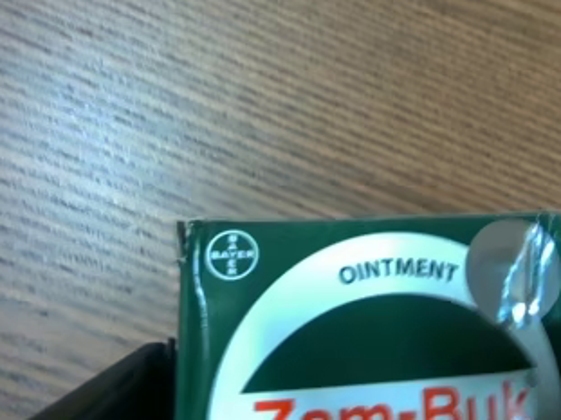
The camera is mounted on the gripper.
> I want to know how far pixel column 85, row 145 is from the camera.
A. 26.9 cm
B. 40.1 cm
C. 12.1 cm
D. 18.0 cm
C.
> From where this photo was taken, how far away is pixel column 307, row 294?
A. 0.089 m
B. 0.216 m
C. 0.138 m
A.
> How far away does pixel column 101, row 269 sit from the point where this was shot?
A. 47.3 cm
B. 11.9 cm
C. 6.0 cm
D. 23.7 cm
B.
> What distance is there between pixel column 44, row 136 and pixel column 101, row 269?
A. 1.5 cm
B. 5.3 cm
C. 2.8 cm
C.
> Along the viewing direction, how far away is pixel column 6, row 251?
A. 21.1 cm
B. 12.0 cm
B.
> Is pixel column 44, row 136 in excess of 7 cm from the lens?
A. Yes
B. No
A.
